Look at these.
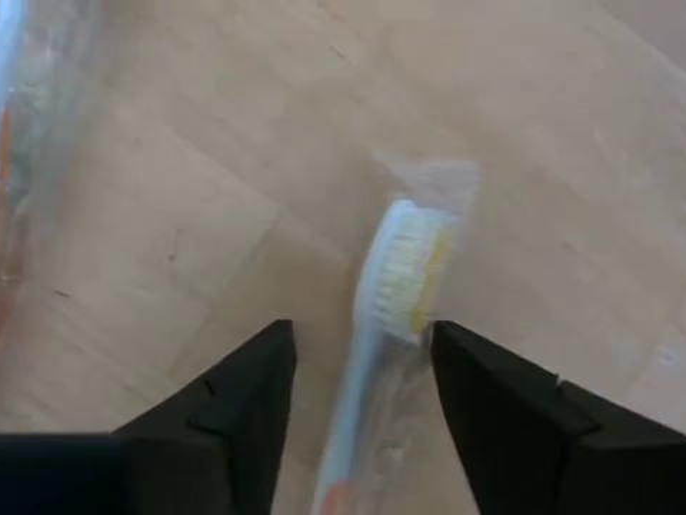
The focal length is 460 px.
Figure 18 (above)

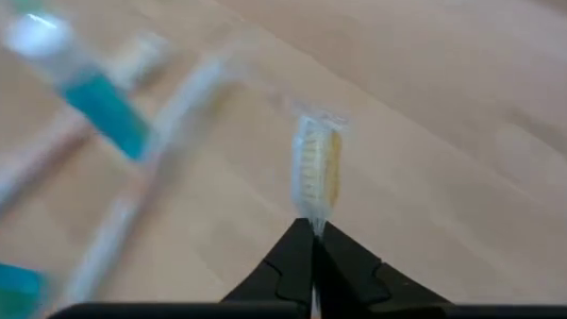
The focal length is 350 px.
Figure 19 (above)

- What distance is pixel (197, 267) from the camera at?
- 7.0 inches
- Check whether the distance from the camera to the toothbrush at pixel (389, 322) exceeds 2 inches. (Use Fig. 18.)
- yes
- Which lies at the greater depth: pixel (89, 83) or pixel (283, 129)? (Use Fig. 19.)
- pixel (283, 129)
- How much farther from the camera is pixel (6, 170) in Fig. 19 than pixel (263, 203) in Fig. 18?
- 5.2 inches
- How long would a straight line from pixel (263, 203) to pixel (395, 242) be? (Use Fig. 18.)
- 1.0 inches
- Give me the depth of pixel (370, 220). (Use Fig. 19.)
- 7.2 inches
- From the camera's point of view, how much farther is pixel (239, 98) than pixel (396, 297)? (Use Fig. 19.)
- 6.6 inches
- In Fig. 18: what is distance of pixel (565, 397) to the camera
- 2.6 inches
